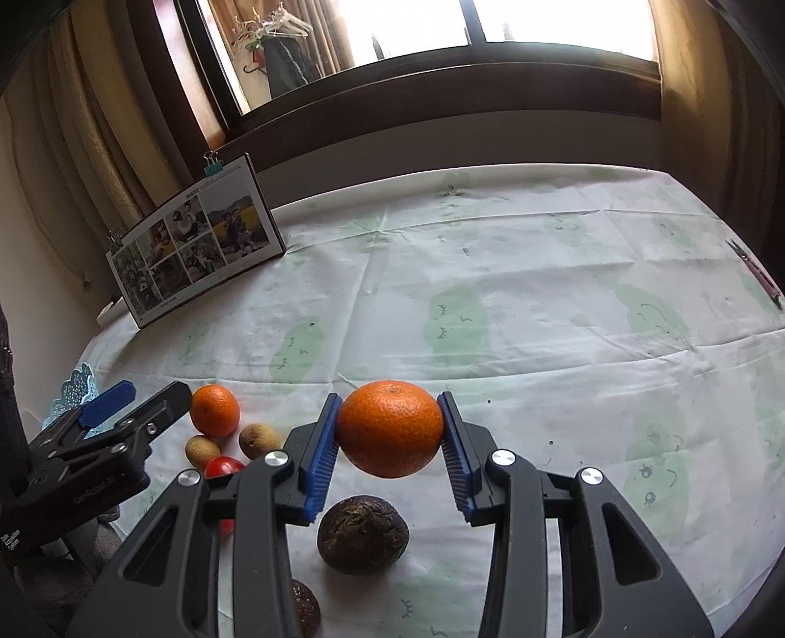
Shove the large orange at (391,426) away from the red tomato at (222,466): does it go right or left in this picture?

Right.

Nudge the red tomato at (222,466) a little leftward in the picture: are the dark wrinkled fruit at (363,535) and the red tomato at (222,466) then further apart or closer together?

Further apart.

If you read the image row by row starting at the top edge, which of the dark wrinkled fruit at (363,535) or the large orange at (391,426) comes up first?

The large orange.

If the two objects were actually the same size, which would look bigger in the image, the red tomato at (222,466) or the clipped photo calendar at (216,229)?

The red tomato.

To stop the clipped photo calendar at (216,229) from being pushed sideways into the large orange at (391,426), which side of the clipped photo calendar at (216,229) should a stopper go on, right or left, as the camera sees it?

Right.

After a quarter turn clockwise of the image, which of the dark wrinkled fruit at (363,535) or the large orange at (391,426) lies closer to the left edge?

The dark wrinkled fruit.

